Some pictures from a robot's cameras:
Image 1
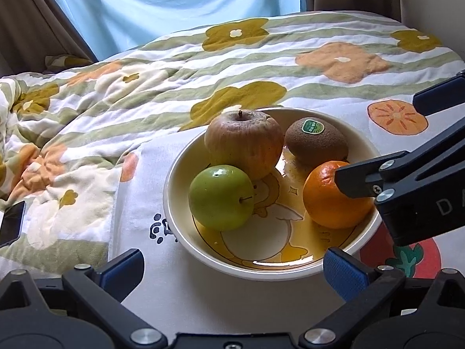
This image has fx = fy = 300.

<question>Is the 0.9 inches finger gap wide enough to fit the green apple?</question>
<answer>No</answer>
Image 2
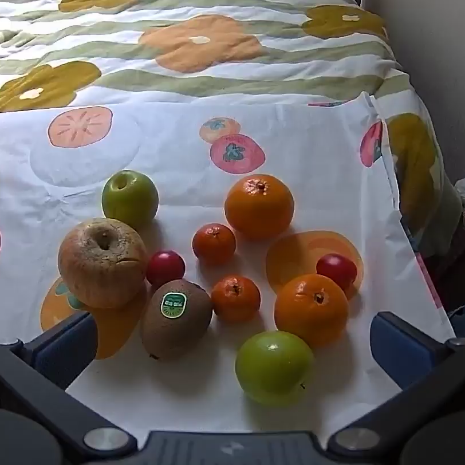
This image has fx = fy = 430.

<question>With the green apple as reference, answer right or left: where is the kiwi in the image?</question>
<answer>Left</answer>
